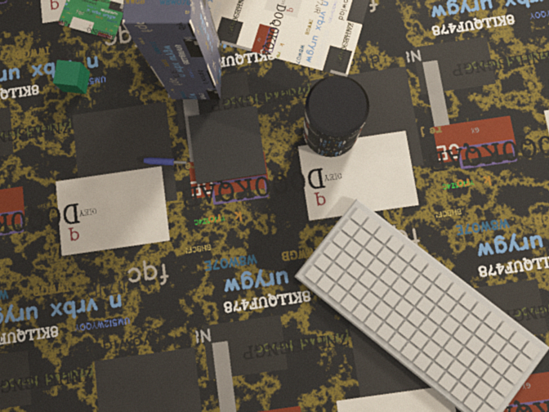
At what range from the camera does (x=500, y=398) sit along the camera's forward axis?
64.6 cm

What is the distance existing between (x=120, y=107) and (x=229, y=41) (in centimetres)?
17.8

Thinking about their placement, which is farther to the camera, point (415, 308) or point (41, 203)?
point (41, 203)

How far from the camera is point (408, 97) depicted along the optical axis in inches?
28.30

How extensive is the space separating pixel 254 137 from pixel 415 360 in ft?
1.158

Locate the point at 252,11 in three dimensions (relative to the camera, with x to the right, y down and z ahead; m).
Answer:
(-0.032, -0.274, 0.743)

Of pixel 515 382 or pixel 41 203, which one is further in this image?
pixel 41 203

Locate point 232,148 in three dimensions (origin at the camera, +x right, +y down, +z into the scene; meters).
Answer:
(-0.057, -0.078, 0.713)

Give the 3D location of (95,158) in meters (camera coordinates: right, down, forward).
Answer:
(-0.245, -0.065, 0.721)

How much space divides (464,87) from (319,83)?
233mm

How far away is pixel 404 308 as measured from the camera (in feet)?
2.179

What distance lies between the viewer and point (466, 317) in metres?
0.663

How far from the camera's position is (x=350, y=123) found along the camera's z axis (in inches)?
23.75

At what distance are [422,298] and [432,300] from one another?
13 mm

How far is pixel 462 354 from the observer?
65.5 cm

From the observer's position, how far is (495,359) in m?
0.655

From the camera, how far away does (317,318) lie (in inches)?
26.87

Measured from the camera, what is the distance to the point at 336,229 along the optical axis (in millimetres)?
684

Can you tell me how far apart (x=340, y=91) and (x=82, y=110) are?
1.192ft

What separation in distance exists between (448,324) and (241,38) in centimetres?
47.0
